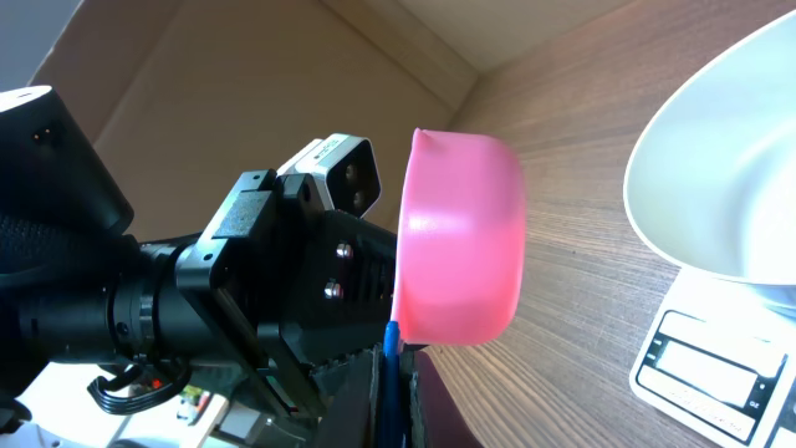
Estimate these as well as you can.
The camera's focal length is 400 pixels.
Is the scale at (714, 367) left or right of the robot hand?
right

What distance is the pink scoop at (463, 204) from the robot's fingertips?
4.9cm

How far ahead, along the approach direction, is the scale at (714, 367) from the gripper fingers?
10.6cm

